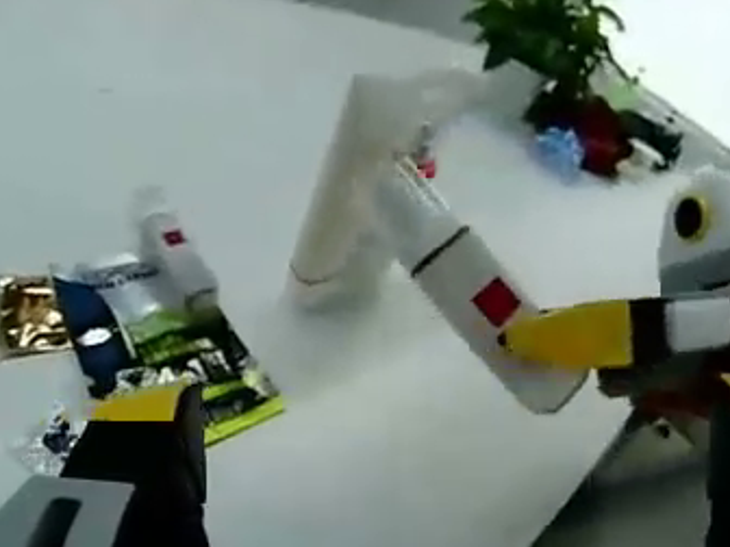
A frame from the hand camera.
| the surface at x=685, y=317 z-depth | 15.0 cm |
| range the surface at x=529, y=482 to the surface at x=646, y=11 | 232.4 cm |
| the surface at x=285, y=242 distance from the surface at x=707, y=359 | 33.5 cm |
